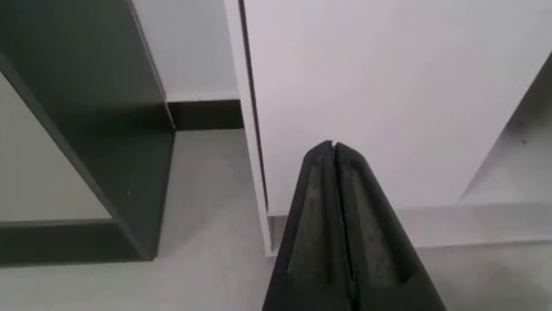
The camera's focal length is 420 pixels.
Question: what's the gap in depth from the point at (448, 177) to the point at (420, 222)
Answer: 0.137 m

Question: What's the z-distance of the point at (503, 257) from the camera?
Answer: 0.551 m

Question: The point at (479, 193) is how far from the camera?
Answer: 0.468 m

Question: In this photo, does the point at (483, 55) lie less than 0.14 m from the point the shot was taken from? Write 1 for yes and 0 for no.
Answer: 0

Question: does the point at (364, 0) sit further than 0.5 m away from the lens
Write 1 for yes and 0 for no.
Answer: 0

